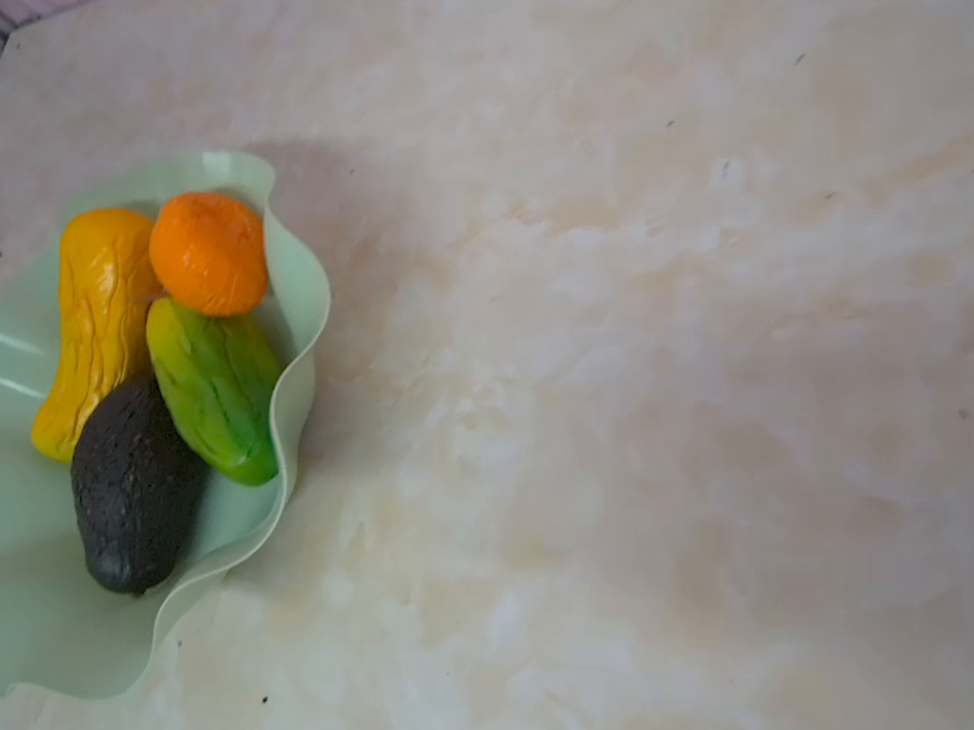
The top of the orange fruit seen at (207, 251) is 75 millimetres above the work surface.
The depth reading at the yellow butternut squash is 280 millimetres.
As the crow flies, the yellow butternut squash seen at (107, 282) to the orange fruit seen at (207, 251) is 65 millimetres.
